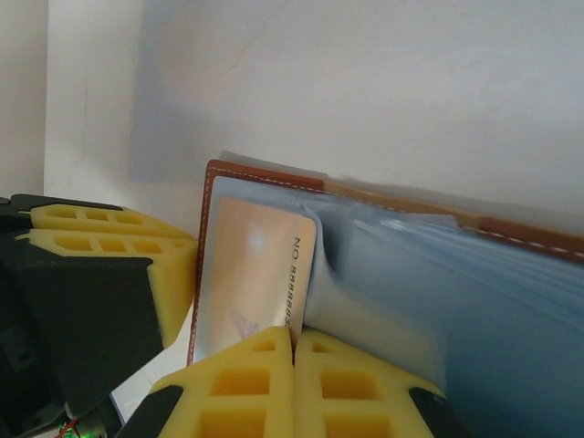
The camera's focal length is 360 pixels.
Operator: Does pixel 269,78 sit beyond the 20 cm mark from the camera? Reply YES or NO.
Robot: NO
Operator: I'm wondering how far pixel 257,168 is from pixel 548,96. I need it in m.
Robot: 0.08 m
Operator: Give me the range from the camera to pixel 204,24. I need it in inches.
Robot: 6 in
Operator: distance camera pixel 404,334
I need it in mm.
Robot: 84 mm
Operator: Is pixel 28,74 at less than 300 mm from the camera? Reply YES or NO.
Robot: NO
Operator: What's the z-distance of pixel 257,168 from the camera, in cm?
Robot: 12 cm
